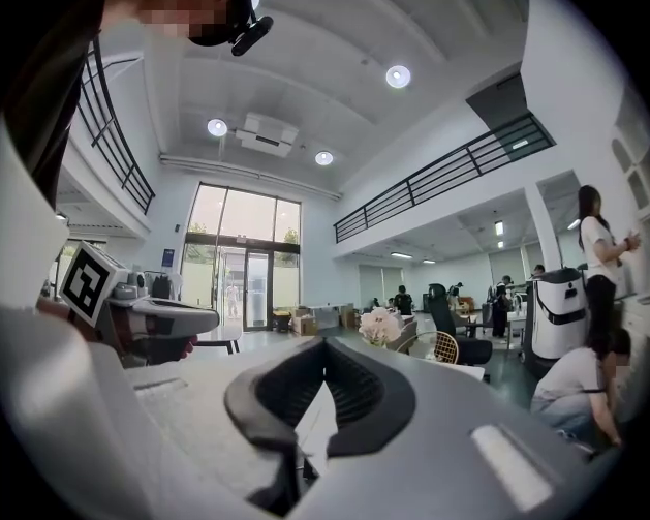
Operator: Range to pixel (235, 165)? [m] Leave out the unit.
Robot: 4.11
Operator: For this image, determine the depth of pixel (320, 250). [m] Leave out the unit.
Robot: 5.58
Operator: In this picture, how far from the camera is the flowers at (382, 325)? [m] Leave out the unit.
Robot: 0.43
